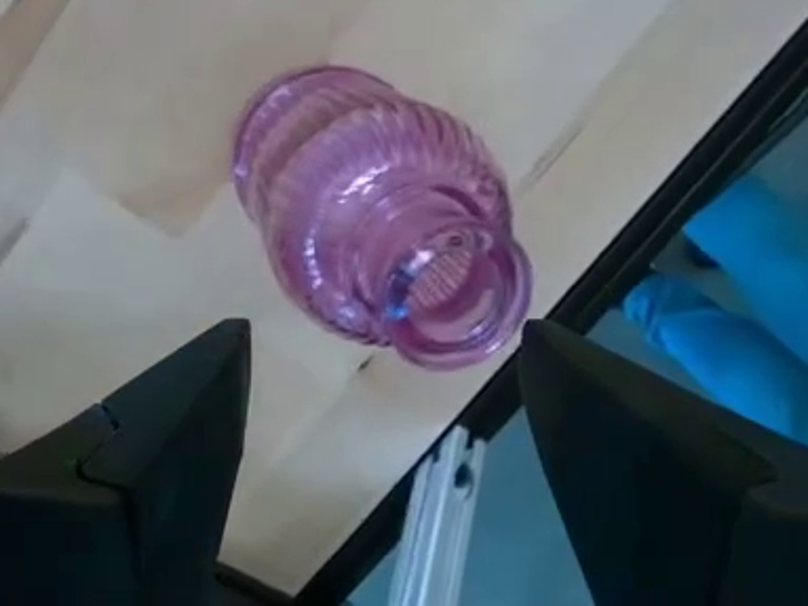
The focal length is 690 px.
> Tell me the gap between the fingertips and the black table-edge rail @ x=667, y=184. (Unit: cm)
21.2 centimeters
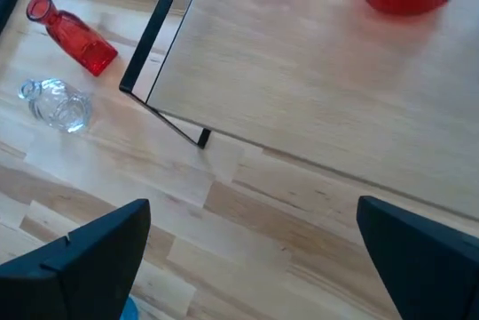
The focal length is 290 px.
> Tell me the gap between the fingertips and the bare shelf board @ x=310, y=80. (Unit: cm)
13.4 centimeters
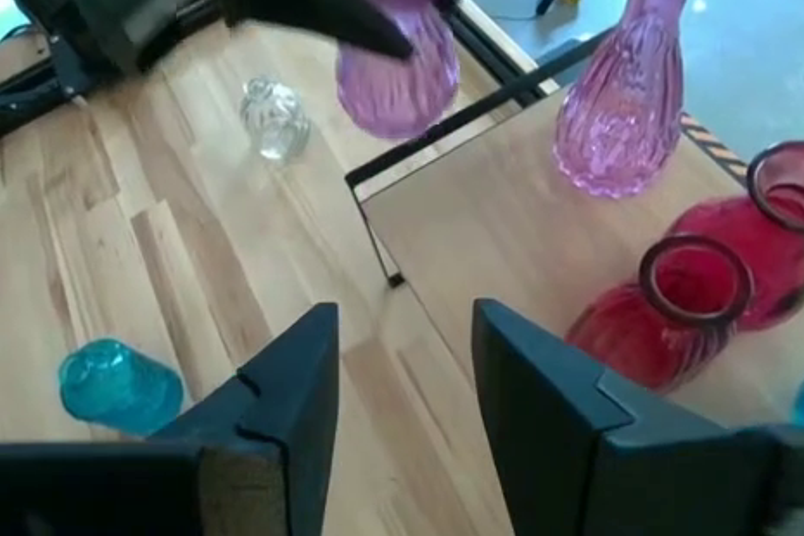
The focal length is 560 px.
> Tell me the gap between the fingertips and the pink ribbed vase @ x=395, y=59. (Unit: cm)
14.4 centimeters
